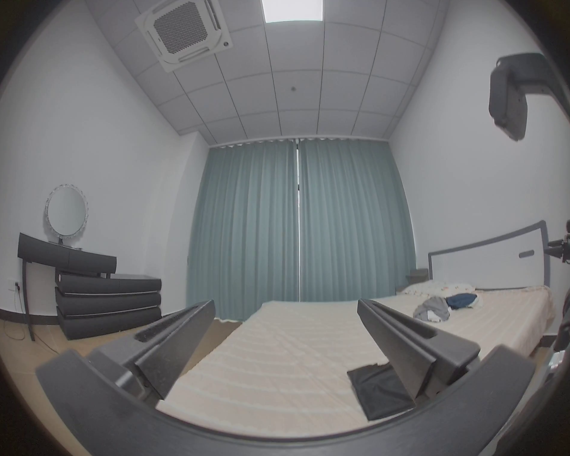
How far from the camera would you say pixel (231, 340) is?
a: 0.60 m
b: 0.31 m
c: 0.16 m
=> a
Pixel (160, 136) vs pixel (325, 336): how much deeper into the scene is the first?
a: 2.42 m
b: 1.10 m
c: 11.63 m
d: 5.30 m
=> b
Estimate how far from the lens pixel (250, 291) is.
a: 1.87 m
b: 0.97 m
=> a
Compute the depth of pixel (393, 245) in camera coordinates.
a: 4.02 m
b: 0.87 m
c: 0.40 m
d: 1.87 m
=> d
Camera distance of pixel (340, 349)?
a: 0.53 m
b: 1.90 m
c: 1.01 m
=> a
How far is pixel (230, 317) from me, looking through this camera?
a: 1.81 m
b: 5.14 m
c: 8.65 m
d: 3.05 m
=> a
